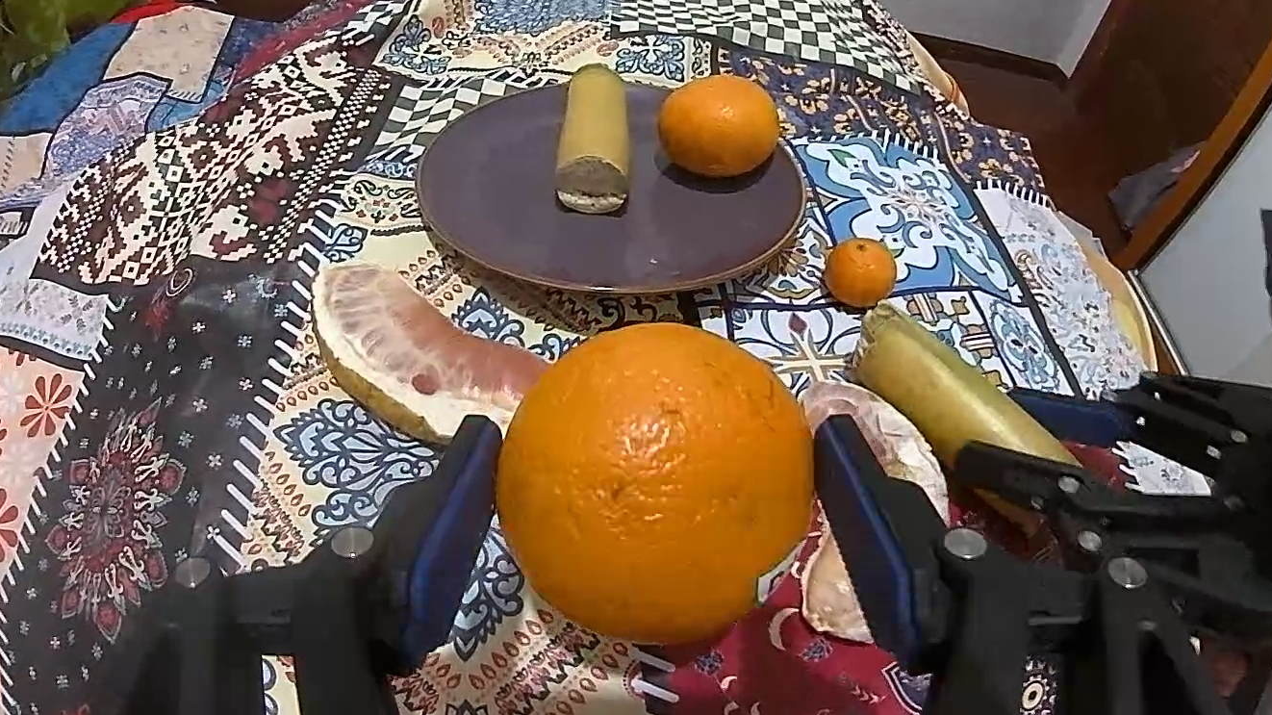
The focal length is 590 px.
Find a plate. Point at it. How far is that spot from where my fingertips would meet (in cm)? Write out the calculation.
Where the fingertips would meet: at (661, 428), depth ≈ 13.1 cm
Plate: at (507, 193), depth ≈ 28.3 cm
Forward = object depth - fingertip depth = 28.3 - 13.1 = 15.2 cm
Right of the fingertips ≈ -7.6 cm
Down from the fingertips ≈ -7.4 cm
Distance = √(forward² + right² + down²) = √(15.2² + (-7.6)² + (-7.4)²) = 18.5 cm
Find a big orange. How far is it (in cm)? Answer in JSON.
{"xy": [656, 487], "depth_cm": 9.3}
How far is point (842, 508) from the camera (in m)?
0.095
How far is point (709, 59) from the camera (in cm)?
42.0
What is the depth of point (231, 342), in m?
0.196
